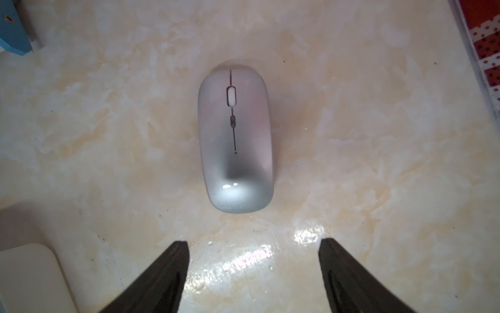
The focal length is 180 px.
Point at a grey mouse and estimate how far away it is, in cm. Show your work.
Location: (233, 102)
Opposite edges: (200, 142), (271, 137)
Size in pixels = sqrt((271 - 200)**2 + (142 - 137)**2) = 71 px
Physical size ~ 5.6 cm
Depth = focal length * physical size / size in pixels = 180 * 5.6 / 71 = 14.2 cm
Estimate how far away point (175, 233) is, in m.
0.164
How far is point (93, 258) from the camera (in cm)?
16.7
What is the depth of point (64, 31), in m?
0.158
